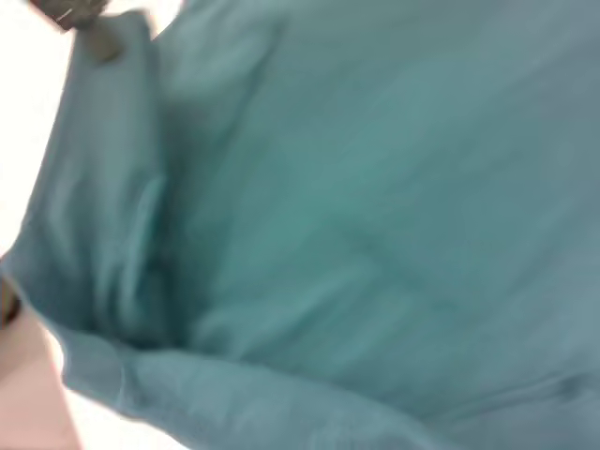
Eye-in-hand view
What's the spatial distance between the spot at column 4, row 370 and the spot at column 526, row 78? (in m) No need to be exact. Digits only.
0.66
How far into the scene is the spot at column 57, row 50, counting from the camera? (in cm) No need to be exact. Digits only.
50
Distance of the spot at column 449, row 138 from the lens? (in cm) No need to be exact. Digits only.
33
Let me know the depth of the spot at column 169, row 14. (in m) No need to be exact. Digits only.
0.47
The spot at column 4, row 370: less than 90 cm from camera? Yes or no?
Yes.
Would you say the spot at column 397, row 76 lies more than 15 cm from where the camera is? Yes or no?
Yes.
